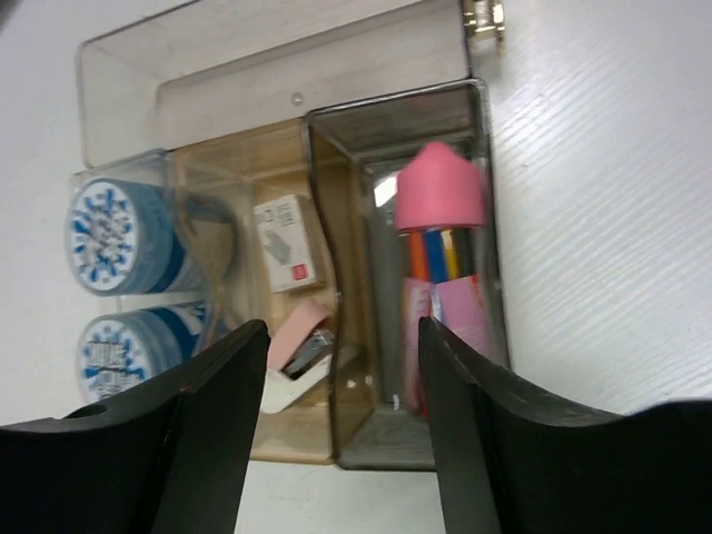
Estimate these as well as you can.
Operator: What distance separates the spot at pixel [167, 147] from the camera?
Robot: 31.2 cm.
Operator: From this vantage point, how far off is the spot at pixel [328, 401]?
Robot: 19.6 cm.
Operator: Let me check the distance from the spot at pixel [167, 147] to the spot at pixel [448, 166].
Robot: 21.2 cm.
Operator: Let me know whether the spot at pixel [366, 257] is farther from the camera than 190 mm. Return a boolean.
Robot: True
